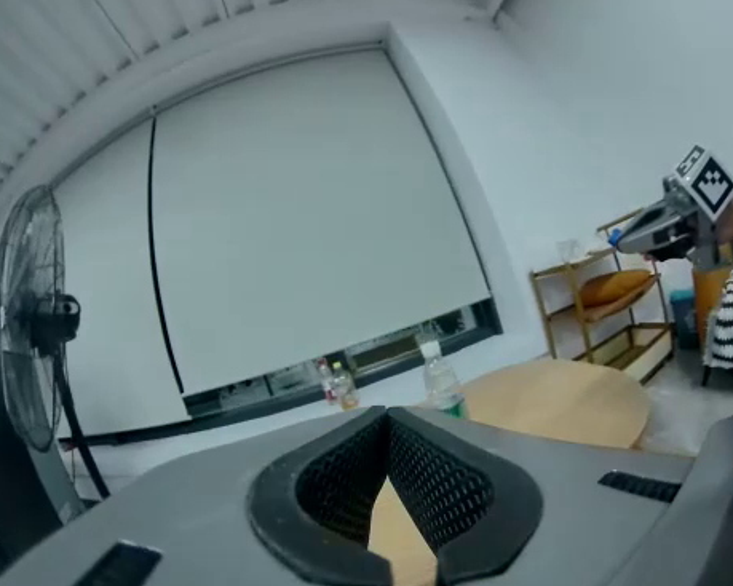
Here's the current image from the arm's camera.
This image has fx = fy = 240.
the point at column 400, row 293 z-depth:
1.175 metres.
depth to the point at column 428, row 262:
1.199 metres.
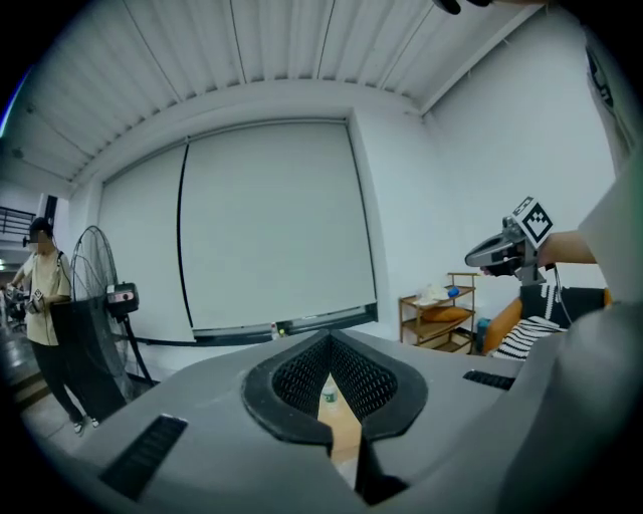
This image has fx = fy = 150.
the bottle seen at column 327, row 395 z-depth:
0.485 metres.
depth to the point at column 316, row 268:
1.271 metres.
